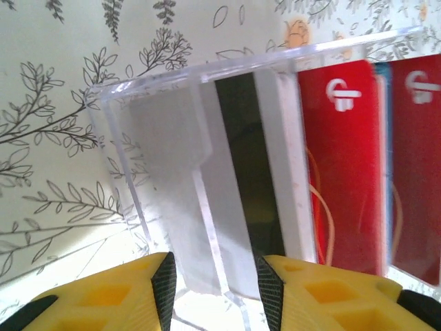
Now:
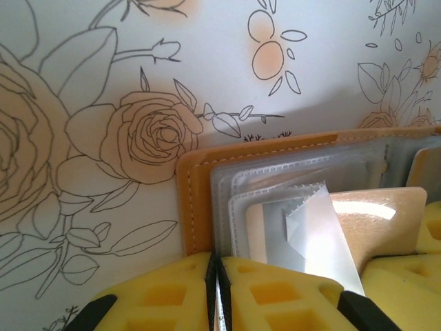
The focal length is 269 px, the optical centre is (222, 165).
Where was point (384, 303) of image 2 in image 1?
out of view
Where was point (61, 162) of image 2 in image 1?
out of view
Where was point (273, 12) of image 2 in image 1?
out of view
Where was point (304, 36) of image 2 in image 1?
out of view
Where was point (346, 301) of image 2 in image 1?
on the gripper
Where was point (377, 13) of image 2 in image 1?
out of view
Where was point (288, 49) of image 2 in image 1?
out of view
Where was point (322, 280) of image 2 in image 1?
on the gripper
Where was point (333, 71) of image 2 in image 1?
out of view
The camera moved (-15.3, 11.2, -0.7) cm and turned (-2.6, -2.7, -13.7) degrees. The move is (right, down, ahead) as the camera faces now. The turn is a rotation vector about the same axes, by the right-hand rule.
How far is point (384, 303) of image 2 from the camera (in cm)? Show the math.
Match in image 1: out of view, so can't triangulate
Depth ≈ 9.0 cm
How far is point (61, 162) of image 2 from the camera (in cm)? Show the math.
Match in image 1: out of view, so can't triangulate
Depth ≈ 6.4 cm
